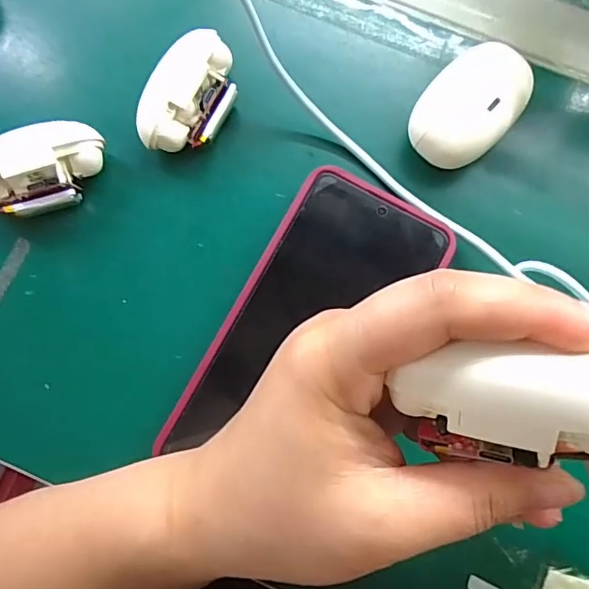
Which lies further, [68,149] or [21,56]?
[21,56]

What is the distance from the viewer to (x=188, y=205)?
269mm

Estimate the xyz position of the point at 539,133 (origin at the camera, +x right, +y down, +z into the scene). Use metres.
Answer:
(0.133, -0.087, 0.279)

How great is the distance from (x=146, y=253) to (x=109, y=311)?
1.35 inches

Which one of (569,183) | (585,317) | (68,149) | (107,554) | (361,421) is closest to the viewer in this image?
(585,317)

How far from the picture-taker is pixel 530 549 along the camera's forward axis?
0.24 metres

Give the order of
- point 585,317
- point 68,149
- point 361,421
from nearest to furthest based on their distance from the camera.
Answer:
1. point 585,317
2. point 361,421
3. point 68,149

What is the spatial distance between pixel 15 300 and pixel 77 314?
0.104 feet

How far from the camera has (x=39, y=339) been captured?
0.26 metres

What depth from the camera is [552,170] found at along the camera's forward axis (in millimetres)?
274

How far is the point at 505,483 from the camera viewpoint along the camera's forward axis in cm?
14.3

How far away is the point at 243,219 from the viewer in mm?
267

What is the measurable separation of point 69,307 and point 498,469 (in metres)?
0.21

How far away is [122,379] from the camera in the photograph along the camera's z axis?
25.6 centimetres

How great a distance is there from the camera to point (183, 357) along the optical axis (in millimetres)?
255

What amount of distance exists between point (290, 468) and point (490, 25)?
263 mm

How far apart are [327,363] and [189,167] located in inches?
6.89

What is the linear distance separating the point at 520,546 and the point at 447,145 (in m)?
0.19

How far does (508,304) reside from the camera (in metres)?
0.12

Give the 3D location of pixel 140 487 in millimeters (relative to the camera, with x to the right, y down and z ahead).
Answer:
(-54, 67, 180)

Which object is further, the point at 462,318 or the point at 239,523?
the point at 239,523

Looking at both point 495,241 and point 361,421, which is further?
point 495,241

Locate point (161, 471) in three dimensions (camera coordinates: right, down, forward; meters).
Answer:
(-0.047, 0.062, 0.181)
